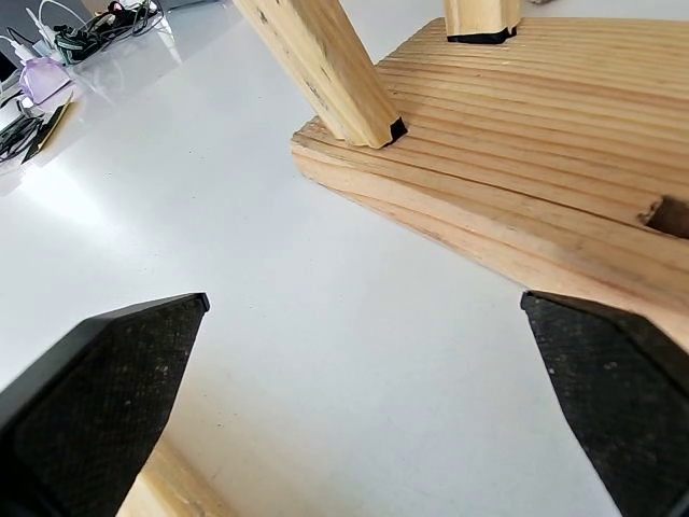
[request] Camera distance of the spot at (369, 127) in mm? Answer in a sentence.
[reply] The depth is 153mm.
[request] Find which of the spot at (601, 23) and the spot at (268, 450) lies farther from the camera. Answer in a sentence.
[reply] The more distant is the spot at (601, 23).
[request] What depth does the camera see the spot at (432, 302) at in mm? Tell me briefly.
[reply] About 137mm from the camera.
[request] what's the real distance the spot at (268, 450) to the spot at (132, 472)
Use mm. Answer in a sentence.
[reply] It's about 61mm.
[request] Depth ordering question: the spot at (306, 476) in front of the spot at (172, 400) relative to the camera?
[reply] no
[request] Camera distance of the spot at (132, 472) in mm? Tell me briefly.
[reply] Roughly 65mm.
